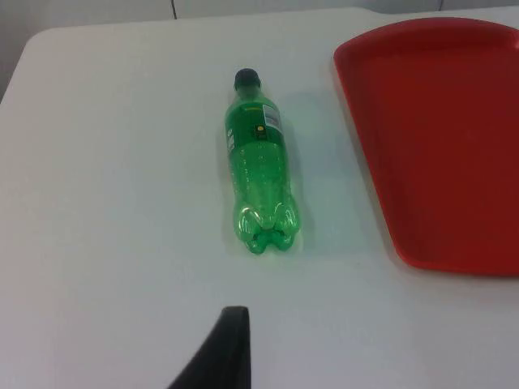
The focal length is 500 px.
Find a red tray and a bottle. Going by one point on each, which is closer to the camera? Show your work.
Red tray: at (431, 84), depth ≈ 61.1 cm
Bottle: at (265, 218), depth ≈ 44.3 cm
Depths: 44.3 < 61.1
Answer: bottle
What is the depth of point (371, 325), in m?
0.412
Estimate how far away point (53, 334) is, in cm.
42.0
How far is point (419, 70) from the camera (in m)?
0.630
